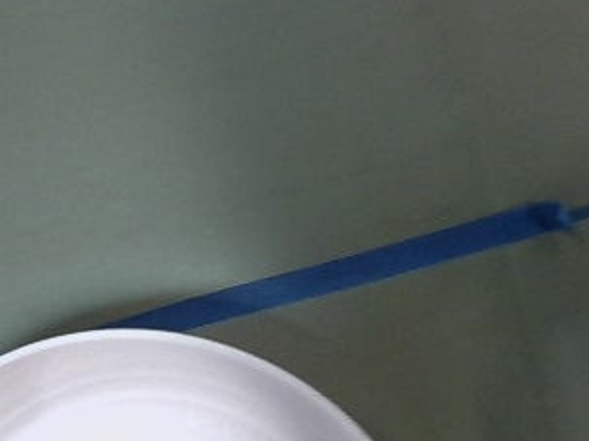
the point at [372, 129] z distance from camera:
29.0 centimetres
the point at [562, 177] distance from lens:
28.5 centimetres
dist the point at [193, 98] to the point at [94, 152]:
3.8 centimetres
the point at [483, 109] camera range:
28.6 centimetres
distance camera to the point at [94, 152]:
30.1 centimetres
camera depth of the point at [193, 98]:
29.6 centimetres
